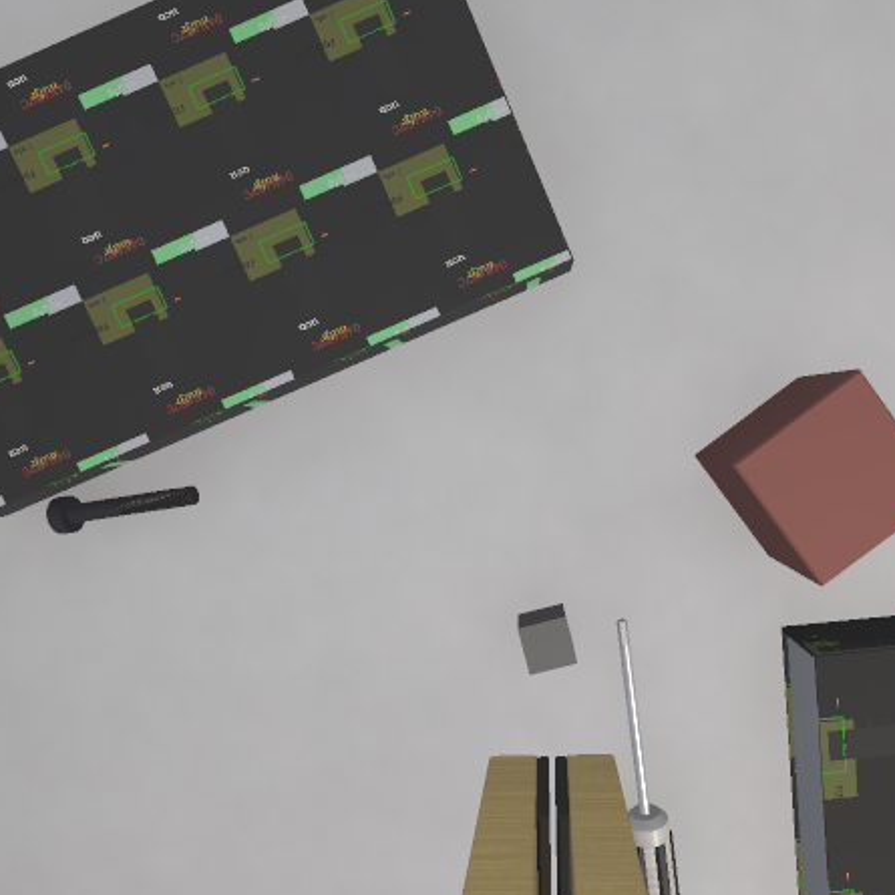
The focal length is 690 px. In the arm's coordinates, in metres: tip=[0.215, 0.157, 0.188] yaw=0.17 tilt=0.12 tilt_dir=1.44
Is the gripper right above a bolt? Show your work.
Bolt: at (77, 511)
Spot straight below the gripper: (534, 573)
Offset right in the image ~ -0.183 m
Offset up in the image ~ 0.033 m
Image right, in the arm's axes = (cos(yaw), sin(yaw)) = (cos(0.17), sin(0.17)) = (0.986, 0.169)
Image up, in the arm's axes = (-sin(yaw), cos(yaw)) = (-0.169, 0.986)
Move = offset right * image right + offset up * image up = -0.183 * (0.986, 0.169) + 0.033 * (-0.169, 0.986) = (-0.186, 0.002) m
New position = tip + move = (0.215, 0.157) + (-0.186, 0.002) = (0.029, 0.159) m
Distance to move = sqrt((-0.186)**2 + 0.002**2) = 0.186 m
Lined up (within 0.02 m)? 0.186 >= 0.02, so no
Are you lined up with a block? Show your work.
Block: at (546, 638)
Spot straight below the gripper: (534, 573)
Offset right in the image ~ 0.003 m
Offset up in the image ~ -0.022 m
Image right, in the arm's axes = (cos(yaw), sin(yaw)) = (cos(0.17), sin(0.17)) = (0.986, 0.169)
Image up, in the arm's axes = (-sin(yaw), cos(yaw)) = (-0.169, 0.986)
Move = offset right * image right + offset up * image up = 0.003 * (0.986, 0.169) + (-0.022) * (-0.169, 0.986) = (0.007, -0.021) m
New position = tip + move = (0.215, 0.157) + (0.007, -0.021) = (0.222, 0.136) m
Distance to move = sqrt(0.007**2 + (-0.021)**2) = 0.022 m
Lined up (within 0.02 m)? 0.022 >= 0.02, so no
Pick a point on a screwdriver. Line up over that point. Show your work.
Screwdriver: at (648, 815)
Spot straight below the gripper: (534, 573)
Offset right in the image ~ 0.046 m
Offset up in the image ~ -0.101 m
Image right, in the arm's axes = (cos(yaw), sin(yaw)) = (cos(0.17), sin(0.17)) = (0.986, 0.169)
Image up, in the arm's axes = (-sin(yaw), cos(yaw)) = (-0.169, 0.986)
Move = offset right * image right + offset up * image up = 0.046 * (0.986, 0.169) + (-0.101) * (-0.169, 0.986) = (0.062, -0.092) m
New position = tip + move = (0.215, 0.157) + (0.062, -0.092) = (0.277, 0.065) m
Distance to move = sqrt(0.062**2 + (-0.092)**2) = 0.111 m
Lined up already (within 0.02 m)? 0.111 >= 0.02, so no
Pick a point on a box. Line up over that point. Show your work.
Box: at (196, 224)
Spot straight below the gripper: (534, 573)
Offset right in the image ~ -0.124 m
Offset up in the image ~ 0.142 m
Image right, in the arm's axes = (cos(yaw), sin(yaw)) = (cos(0.17), sin(0.17)) = (0.986, 0.169)
Image up, in the arm's axes = (-sin(yaw), cos(yaw)) = (-0.169, 0.986)
Move = offset right * image right + offset up * image up = -0.124 * (0.986, 0.169) + 0.142 * (-0.169, 0.986) = (-0.146, 0.119) m
New position = tip + move = (0.215, 0.157) + (-0.146, 0.119) = (0.069, 0.276) m
Distance to move = sqrt((-0.146)**2 + 0.119**2) = 0.188 m
Lined up already (within 0.02 m)? 0.188 >= 0.02, so no
